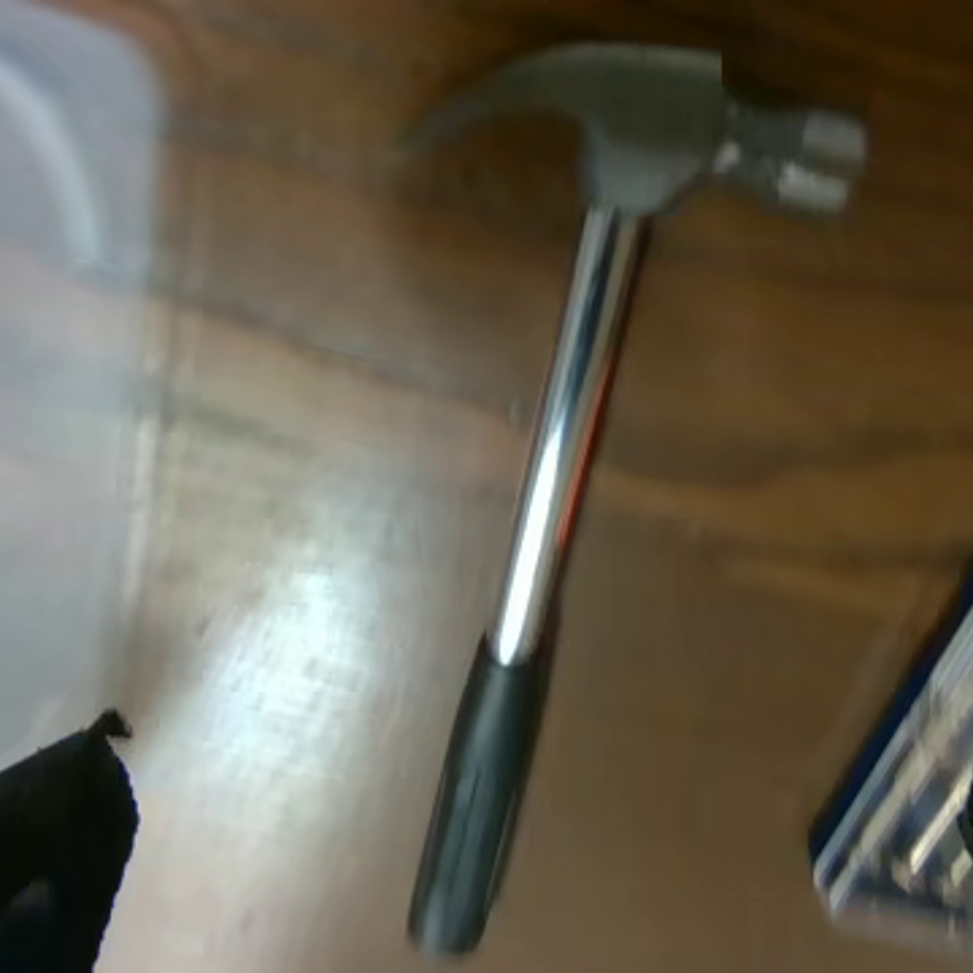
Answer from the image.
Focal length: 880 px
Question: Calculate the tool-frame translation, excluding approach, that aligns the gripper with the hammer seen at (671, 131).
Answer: right: 1.8 centimeters, up: 6.5 centimeters

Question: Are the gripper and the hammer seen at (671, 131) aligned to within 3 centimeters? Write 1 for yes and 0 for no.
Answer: 0

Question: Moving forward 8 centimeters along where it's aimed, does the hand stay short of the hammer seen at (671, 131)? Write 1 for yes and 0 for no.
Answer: 0

